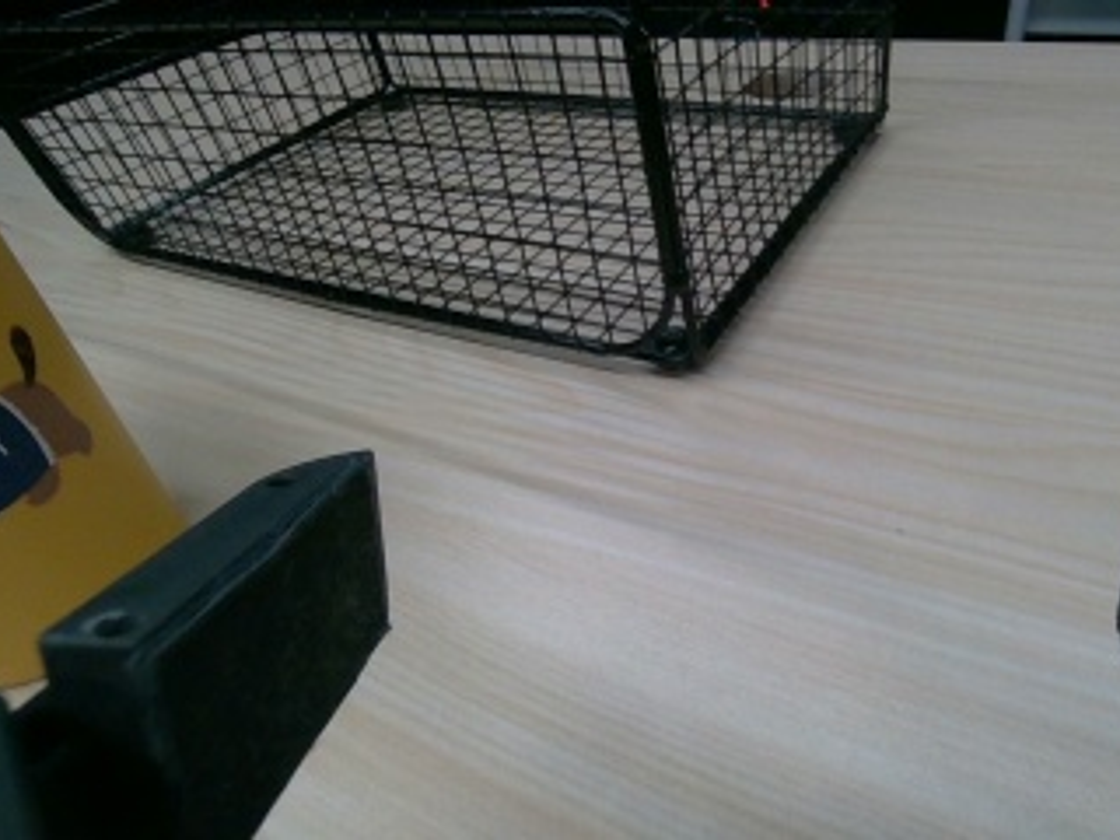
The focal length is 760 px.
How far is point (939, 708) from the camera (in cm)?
15.3
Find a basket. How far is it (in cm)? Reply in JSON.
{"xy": [519, 169], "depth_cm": 37.0}
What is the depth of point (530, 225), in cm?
32.5
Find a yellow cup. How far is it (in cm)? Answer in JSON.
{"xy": [54, 509], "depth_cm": 16.5}
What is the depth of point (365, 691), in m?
0.169
